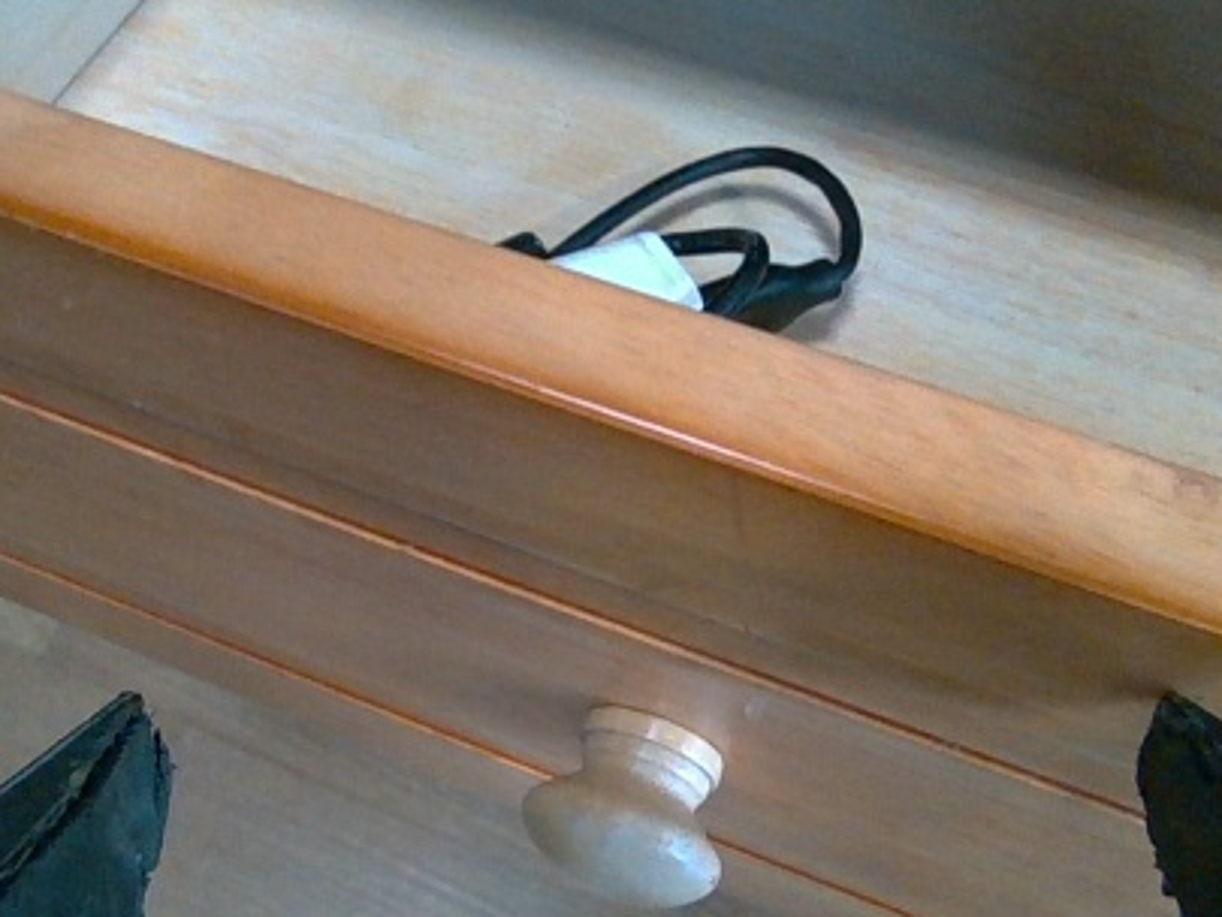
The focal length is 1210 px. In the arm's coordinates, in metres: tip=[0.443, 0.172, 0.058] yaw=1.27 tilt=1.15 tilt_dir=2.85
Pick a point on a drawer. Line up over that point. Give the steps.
Drawer: pixel (61, 158)
Where the gripper would land: (598, 885)
Offset right in the image: about -0.053 m
Offset up in the image: about 0.049 m
Image right, in the arm's axes = (cos(yaw), sin(yaw)) = (cos(1.27), sin(1.27)) = (0.296, 0.955)
Image up, in the arm's axes = (-sin(yaw), cos(yaw)) = (-0.955, 0.296)
Move = offset right * image right + offset up * image up = -0.053 * (0.296, 0.955) + 0.049 * (-0.955, 0.296) = (-0.062, -0.036) m
Goal = tip + move = (0.443, 0.172) + (-0.062, -0.036) = (0.381, 0.136) m
Distance to move = sqrt((-0.062)^2 + (-0.036)^2) = 0.072 m
Lined up before the move (within 0.02 m)? 0.072 >= 0.02, so no
